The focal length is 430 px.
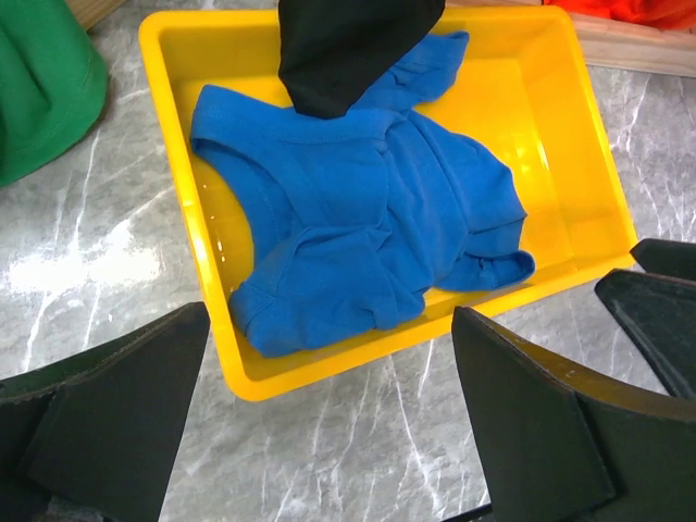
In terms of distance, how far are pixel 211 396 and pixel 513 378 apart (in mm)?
255

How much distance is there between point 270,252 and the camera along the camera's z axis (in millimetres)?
301

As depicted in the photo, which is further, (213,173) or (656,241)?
(213,173)

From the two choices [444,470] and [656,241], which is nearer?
[656,241]

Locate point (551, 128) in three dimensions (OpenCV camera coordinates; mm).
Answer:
(205, -135, 421)

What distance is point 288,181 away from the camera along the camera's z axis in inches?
12.58

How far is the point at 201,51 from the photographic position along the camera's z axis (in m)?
0.291

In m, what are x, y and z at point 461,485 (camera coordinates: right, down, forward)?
(0.098, 0.190, 0.361)

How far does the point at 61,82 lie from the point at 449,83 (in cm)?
29.8

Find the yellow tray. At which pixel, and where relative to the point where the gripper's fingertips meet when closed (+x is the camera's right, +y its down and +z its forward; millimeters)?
(327, 371), offset (-6, 50, 120)

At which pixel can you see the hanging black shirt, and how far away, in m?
[348,56], 0.273 m

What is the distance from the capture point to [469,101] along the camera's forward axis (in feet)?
1.349

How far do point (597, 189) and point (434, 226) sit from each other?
0.590 feet

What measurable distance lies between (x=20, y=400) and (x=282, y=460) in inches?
10.85

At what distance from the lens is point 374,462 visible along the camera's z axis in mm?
337

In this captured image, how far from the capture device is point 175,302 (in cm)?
30.1

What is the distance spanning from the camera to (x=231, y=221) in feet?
1.047

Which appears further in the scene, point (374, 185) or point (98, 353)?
point (374, 185)

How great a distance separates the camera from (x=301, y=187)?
1.047 feet
